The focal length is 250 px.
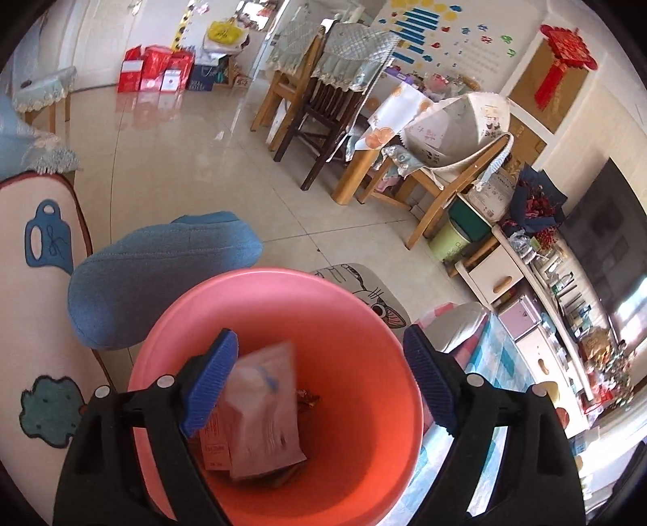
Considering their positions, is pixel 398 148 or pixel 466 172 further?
pixel 398 148

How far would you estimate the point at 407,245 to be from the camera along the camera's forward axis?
4.662 ft

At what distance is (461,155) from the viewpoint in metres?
1.049

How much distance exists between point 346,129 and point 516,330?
4.819 feet

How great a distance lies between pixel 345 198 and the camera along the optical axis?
1.360m

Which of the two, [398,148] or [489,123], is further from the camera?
[398,148]

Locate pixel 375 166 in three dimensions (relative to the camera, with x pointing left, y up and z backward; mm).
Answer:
(-327, 579, -1362)

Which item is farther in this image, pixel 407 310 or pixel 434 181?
pixel 434 181

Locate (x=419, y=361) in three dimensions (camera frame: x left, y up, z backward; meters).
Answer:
(-0.040, -0.039, -0.089)

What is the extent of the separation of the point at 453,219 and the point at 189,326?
5.298 feet

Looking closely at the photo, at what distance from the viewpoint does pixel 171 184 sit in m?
0.946

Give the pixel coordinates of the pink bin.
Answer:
[279, 291]

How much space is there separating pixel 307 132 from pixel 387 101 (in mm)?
540

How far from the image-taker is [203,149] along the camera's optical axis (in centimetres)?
123.6

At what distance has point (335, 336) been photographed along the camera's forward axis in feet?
0.757

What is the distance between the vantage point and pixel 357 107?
3.132 ft

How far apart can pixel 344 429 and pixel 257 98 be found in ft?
9.976

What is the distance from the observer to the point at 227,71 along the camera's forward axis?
84.56 inches
